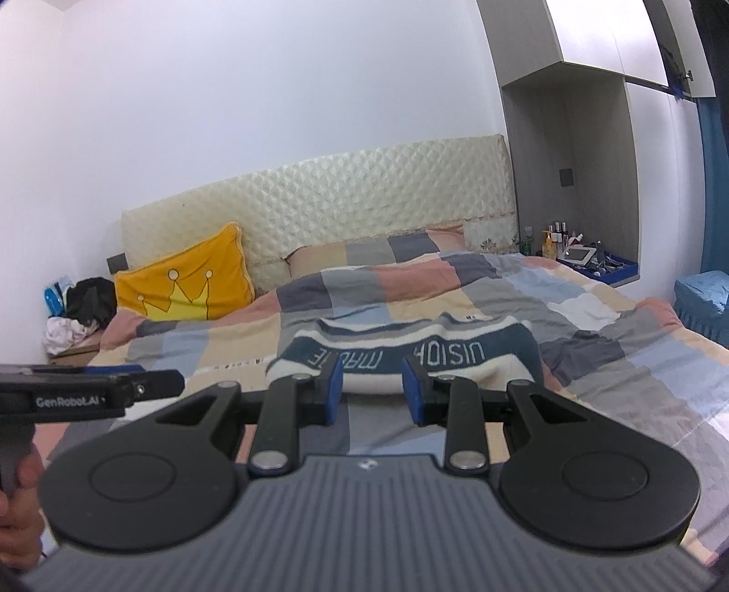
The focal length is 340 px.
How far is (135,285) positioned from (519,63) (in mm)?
1802

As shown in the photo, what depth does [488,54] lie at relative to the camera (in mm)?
1239

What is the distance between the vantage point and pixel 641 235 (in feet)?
3.512

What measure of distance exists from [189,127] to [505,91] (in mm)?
1425

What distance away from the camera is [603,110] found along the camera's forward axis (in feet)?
3.468

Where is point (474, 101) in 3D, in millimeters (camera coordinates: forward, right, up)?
(1326, 462, 822)

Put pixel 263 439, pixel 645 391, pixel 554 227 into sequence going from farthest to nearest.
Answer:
pixel 554 227 → pixel 645 391 → pixel 263 439

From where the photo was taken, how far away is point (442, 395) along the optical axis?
94mm

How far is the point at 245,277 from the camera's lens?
123.7 cm

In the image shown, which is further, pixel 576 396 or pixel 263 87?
pixel 263 87

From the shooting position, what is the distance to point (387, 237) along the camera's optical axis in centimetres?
134.6

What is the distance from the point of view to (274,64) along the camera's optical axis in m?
1.188

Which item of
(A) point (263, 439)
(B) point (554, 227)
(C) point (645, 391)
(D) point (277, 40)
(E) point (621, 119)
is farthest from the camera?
(B) point (554, 227)

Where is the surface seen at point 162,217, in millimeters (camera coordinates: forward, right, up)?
(1224, -899, 276)

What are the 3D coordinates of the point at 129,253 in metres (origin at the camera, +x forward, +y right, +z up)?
(1.227, -1.099, 0.128)

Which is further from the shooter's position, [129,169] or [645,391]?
[129,169]

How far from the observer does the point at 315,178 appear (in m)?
1.286

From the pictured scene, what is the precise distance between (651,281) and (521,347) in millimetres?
1171

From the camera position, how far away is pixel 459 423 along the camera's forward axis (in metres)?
0.070

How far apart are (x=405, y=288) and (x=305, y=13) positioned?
127.8 cm

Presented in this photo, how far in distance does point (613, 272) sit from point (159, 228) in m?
1.910

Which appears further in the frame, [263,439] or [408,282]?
[408,282]

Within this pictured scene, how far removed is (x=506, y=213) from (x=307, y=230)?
2.852ft
